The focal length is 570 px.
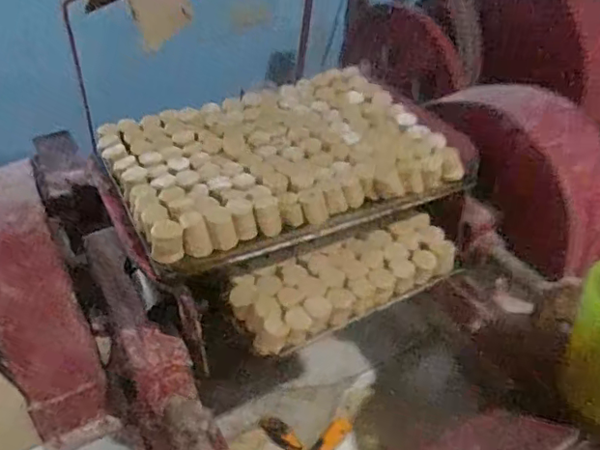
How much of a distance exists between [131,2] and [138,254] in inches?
15.57

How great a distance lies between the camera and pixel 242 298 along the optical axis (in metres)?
0.695

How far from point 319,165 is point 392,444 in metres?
0.635

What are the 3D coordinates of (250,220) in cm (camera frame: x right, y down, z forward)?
(-6.0, -0.5, 69.5)

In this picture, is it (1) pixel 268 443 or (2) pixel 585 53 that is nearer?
(1) pixel 268 443

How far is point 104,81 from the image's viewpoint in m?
0.974

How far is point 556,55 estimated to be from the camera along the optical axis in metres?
1.166

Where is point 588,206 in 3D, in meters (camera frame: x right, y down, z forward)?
(0.416, -0.027, 0.816)

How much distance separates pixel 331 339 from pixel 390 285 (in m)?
0.438

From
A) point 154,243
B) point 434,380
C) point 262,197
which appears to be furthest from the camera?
point 434,380

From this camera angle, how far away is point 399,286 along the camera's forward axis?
2.401ft

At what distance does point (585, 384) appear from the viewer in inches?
29.57

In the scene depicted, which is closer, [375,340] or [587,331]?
[587,331]

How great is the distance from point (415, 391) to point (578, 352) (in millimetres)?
437

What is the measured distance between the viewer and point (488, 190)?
2.948ft

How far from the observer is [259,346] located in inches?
26.63

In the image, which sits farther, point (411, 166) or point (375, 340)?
point (375, 340)

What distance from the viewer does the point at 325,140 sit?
0.826m

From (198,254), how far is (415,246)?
0.293m

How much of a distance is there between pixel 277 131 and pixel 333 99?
12.6 centimetres

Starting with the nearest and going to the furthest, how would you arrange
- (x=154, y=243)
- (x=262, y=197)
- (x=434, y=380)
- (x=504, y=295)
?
(x=154, y=243) < (x=262, y=197) < (x=504, y=295) < (x=434, y=380)

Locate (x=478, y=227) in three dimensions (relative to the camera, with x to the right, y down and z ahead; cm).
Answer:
(28.8, 0.4, 91.4)

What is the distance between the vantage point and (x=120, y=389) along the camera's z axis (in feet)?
2.446
